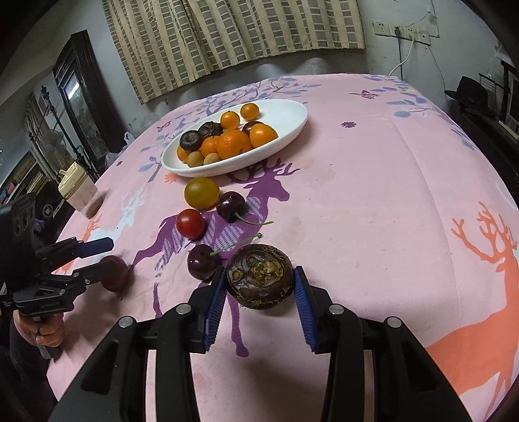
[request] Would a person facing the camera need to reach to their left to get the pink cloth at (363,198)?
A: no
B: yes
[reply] B
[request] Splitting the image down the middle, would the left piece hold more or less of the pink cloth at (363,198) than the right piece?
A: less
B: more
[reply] A
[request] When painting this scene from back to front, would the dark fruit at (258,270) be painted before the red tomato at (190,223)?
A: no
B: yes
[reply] A
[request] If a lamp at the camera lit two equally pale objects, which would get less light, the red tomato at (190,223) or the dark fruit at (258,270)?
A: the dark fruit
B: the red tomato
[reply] B
